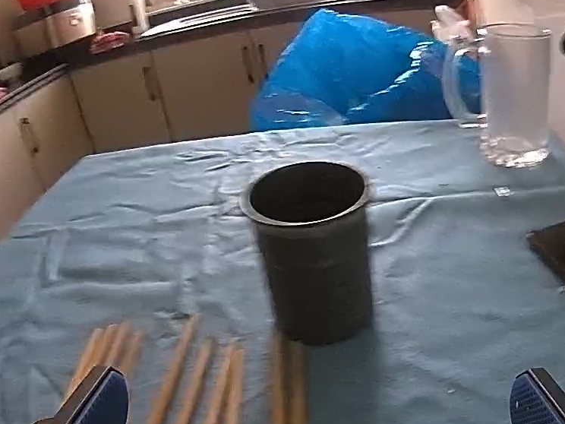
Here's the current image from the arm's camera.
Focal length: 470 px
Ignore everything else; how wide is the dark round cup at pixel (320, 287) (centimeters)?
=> It measures about 6.6 cm.
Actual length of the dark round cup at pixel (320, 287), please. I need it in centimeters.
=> Maybe 12.4 cm.
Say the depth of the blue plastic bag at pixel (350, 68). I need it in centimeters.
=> It's about 84.7 cm away.
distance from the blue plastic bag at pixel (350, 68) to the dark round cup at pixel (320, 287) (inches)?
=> Just about 26.2 in.
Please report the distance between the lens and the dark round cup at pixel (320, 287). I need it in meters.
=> It's roughly 0.284 m from the lens.
